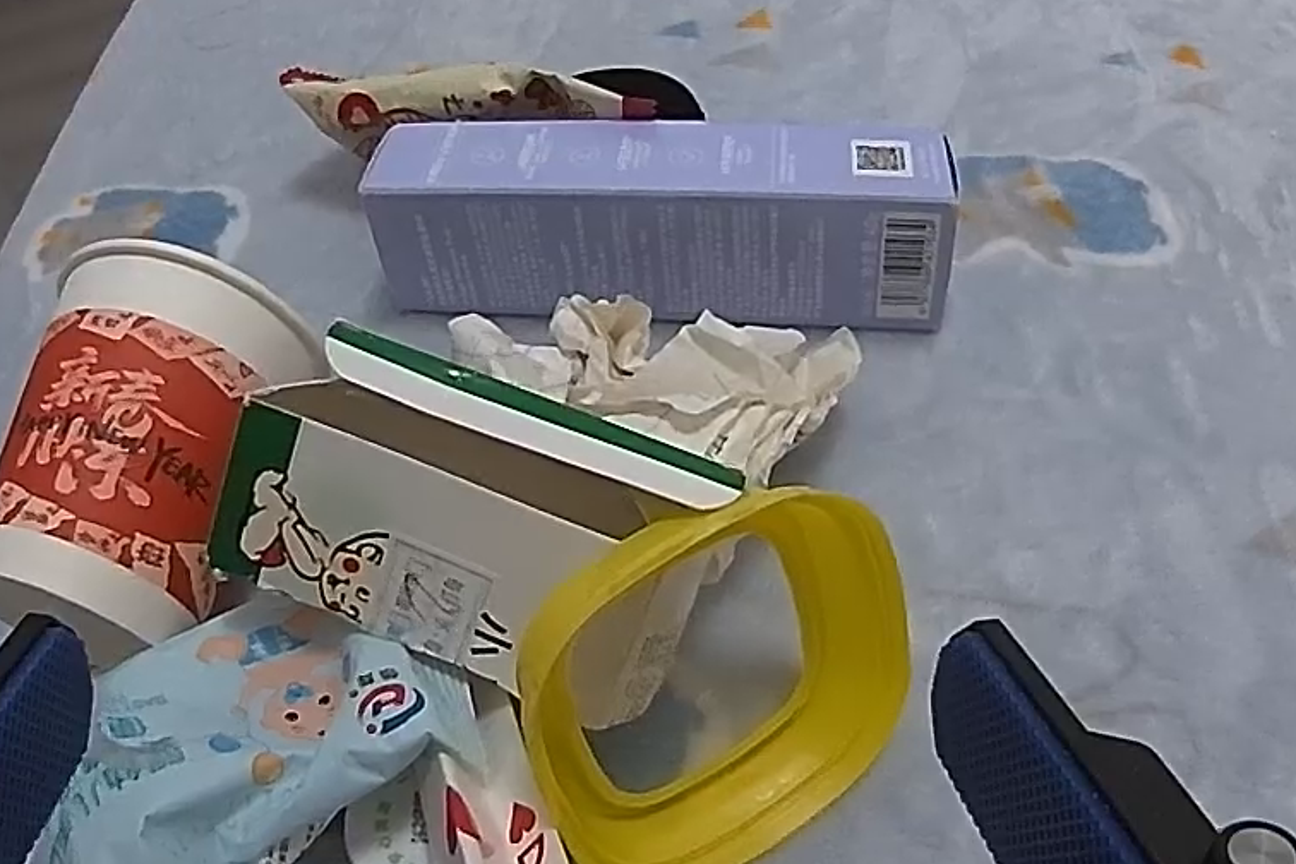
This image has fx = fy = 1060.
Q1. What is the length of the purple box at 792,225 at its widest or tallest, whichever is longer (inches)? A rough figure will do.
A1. approx. 6 in

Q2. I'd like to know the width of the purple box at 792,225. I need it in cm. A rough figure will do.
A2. approx. 5 cm

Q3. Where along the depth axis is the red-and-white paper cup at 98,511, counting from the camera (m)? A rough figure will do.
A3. approx. 0.20 m

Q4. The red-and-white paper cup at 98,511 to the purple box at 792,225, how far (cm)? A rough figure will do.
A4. approx. 17 cm

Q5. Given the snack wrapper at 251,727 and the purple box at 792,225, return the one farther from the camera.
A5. the purple box

